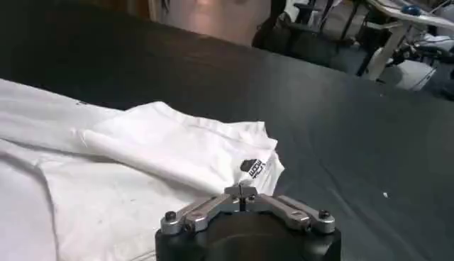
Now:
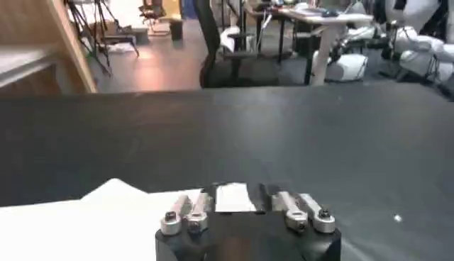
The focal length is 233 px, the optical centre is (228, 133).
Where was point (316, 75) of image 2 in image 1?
[370, 72]
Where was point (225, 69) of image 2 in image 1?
[281, 37]
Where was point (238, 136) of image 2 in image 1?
[279, 97]
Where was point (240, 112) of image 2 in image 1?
[286, 78]
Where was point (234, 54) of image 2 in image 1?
[294, 25]
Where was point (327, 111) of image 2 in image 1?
[364, 103]
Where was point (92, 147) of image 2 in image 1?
[160, 68]
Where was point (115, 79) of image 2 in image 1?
[172, 16]
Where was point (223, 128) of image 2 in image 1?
[268, 87]
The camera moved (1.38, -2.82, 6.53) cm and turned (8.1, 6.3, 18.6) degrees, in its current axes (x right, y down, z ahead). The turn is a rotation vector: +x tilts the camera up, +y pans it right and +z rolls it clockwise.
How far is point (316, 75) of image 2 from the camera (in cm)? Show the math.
Match in image 1: (370, 72)
Lens distortion: small
With the camera's turn undone = (370, 72) rotated by (-8.1, -6.3, -18.6) degrees = (314, 74)
Disparity in x = 314 - 316 = -2 px, too small to triangulate
Estimated depth: about 163.9 cm
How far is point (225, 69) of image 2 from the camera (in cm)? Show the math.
Match in image 1: (281, 37)
Lens distortion: small
With the camera's turn undone = (281, 37) rotated by (-8.1, -6.3, -18.6) degrees = (227, 67)
Disparity in x = 227 - 225 = 2 px, too small to triangulate
Estimated depth: about 148.3 cm
